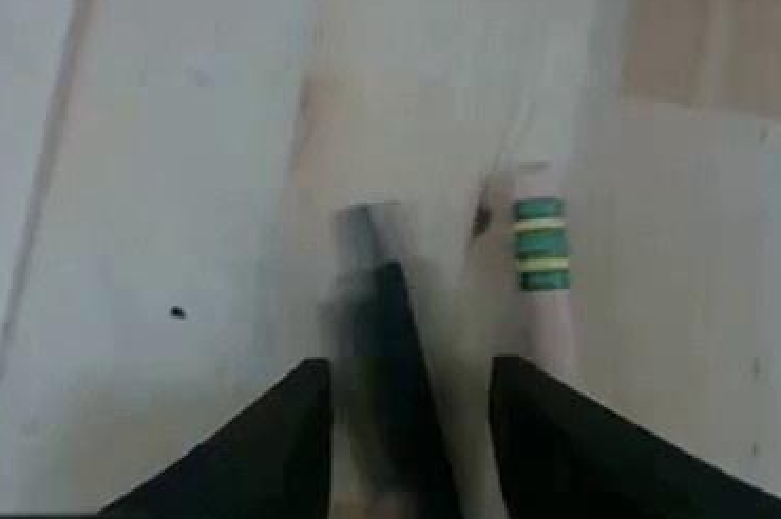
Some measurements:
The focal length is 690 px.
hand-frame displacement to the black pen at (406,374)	2mm to the left; 2mm up; 2mm forward
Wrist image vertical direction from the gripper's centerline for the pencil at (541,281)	up
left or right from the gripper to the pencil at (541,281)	right
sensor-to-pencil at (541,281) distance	108mm
